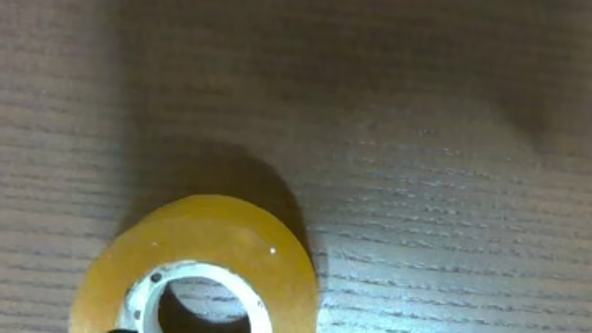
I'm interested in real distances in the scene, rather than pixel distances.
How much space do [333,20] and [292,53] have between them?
1.2 cm

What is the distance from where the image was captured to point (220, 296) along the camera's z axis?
0.142 meters

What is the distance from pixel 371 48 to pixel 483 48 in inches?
1.09

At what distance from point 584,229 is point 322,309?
0.073m

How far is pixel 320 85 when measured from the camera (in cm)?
13.0

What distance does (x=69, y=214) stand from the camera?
0.141 metres

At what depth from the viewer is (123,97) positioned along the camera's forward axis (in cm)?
13.4

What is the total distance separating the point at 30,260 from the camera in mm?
144

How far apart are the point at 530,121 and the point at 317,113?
0.177 ft

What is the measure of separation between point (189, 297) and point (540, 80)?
0.105 meters

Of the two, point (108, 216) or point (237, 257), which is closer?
point (237, 257)

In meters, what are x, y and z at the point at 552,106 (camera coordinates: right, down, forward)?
(0.065, -0.015, 0.126)

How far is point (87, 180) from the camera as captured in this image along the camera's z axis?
0.139 m

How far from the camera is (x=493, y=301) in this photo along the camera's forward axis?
13.6 cm

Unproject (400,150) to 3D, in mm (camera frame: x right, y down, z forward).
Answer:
(26, -4, 131)

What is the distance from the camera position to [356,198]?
13.4cm

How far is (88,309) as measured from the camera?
126mm

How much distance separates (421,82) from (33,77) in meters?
0.091

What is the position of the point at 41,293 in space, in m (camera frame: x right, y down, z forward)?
(-0.063, 0.032, 0.145)
